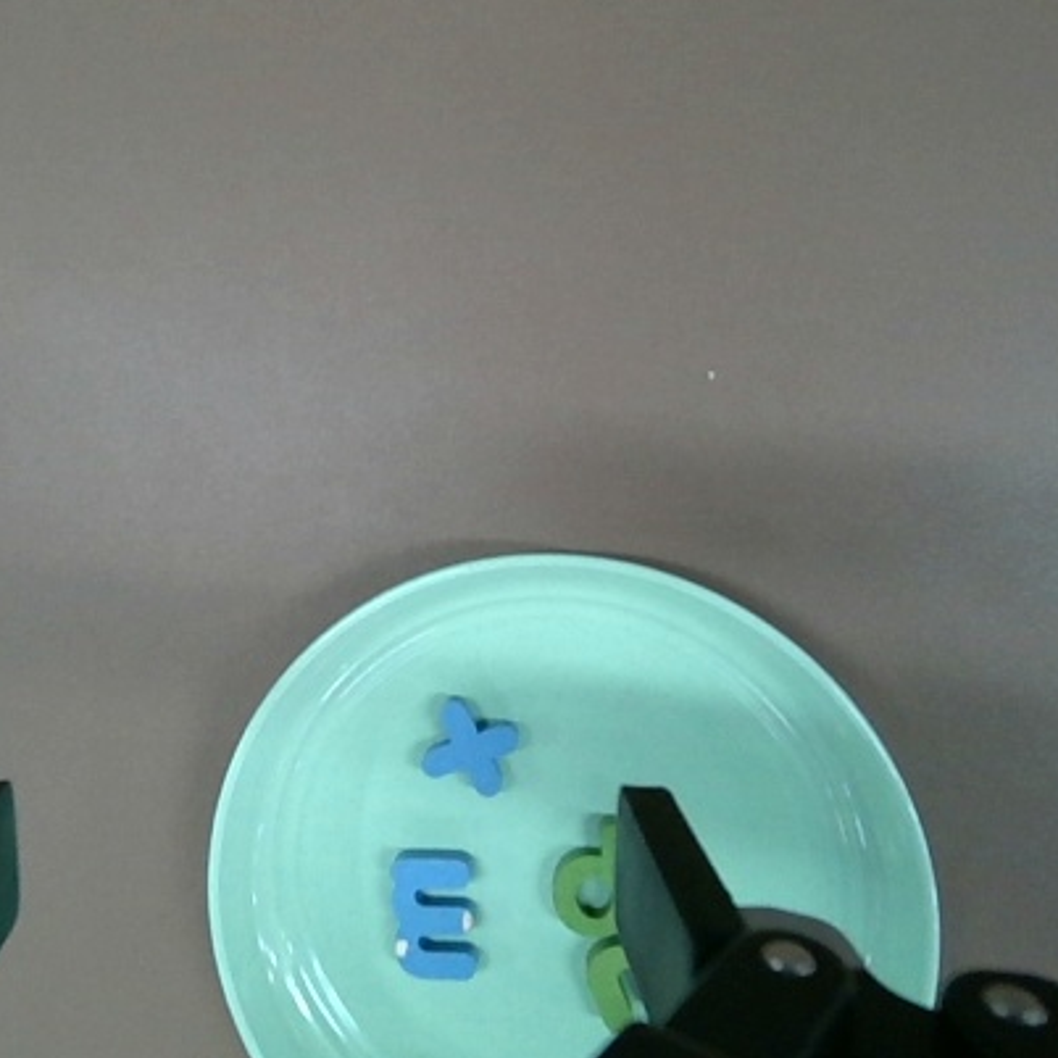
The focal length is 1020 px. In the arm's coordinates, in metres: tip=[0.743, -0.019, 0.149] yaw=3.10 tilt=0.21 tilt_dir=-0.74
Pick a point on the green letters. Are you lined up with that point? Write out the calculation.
Green letters: pixel (585, 885)
Where the gripper would land: (425, 682)
Error right in the picture ≈ 0.047 m
Error up in the picture ≈ -0.060 m
Picture right, in the arm's axes = (cos(yaw), sin(yaw)) = (cos(3.10), sin(3.10)) = (-0.999, 0.042)
Picture up, in the arm's axes = (-sin(yaw), cos(yaw)) = (-0.042, -0.999)
Move = error right × picture right + error up × picture up = 0.047 × (-0.999, 0.042) + (-0.060) × (-0.042, -0.999) = (-0.044, 0.062) m
New position = tip + move = (0.743, -0.019) + (-0.044, 0.062) = (0.699, 0.043) m
Distance to move = √((-0.044)² + 0.062²) = 0.076 m
Lined up (within 0.02 m)? 0.076 ≥ 0.02, so no
